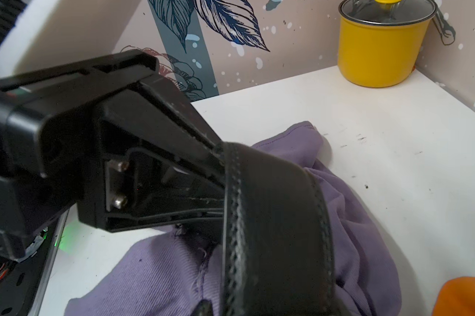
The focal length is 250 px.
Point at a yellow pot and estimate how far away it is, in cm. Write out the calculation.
Location: (386, 18)
Edges: (341, 18), (419, 50)
Size in the image = √((419 - 341)² + (50 - 18)²) = 84 px
Real size ≈ 15.7 cm
Distance = focal length · real size / size in the image = 250 · 15.7 / 84 = 46.7 cm
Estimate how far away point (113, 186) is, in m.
0.111
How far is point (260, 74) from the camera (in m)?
0.625
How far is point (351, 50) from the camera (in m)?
0.486
